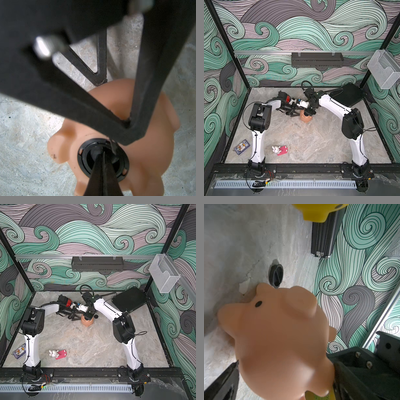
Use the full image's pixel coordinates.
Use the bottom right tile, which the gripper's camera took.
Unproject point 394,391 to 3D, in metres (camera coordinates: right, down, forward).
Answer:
(0.084, 0.077, 0.115)

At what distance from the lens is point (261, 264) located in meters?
0.14

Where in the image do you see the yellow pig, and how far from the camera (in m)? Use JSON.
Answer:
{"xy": [317, 212], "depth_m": 0.126}

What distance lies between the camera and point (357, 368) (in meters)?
0.13

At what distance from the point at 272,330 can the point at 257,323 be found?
0.01 meters

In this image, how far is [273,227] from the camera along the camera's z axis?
0.15 meters

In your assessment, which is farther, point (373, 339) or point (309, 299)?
point (373, 339)

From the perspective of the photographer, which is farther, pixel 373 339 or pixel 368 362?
pixel 373 339

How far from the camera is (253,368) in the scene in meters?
0.08

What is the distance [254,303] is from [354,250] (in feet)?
2.14

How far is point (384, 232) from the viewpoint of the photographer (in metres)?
0.57

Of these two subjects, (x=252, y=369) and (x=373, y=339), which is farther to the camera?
(x=373, y=339)

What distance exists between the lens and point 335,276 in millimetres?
690

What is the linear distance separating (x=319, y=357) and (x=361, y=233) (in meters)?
0.66

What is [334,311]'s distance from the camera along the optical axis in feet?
2.55

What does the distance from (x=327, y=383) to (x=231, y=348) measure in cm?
10.9

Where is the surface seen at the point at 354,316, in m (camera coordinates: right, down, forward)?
(0.327, 0.090, 0.761)

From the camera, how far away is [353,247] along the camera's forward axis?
0.61 meters
